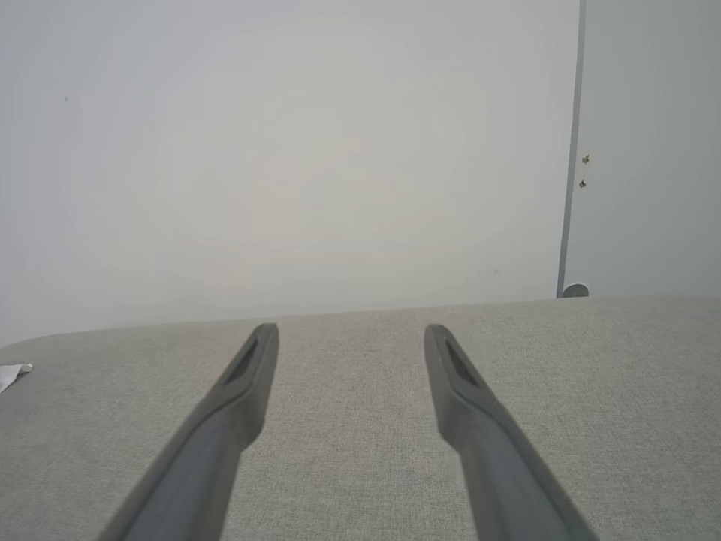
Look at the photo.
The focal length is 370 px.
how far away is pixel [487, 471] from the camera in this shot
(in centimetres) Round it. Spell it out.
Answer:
Seven centimetres.
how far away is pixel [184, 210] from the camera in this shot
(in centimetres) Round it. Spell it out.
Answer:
Sixty-three centimetres.
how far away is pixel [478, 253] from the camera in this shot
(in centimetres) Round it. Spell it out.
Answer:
Sixty-two centimetres.
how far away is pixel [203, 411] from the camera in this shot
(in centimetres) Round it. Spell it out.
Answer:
Eight centimetres.
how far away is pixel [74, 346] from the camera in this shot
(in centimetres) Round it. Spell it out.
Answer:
Fifty-one centimetres.
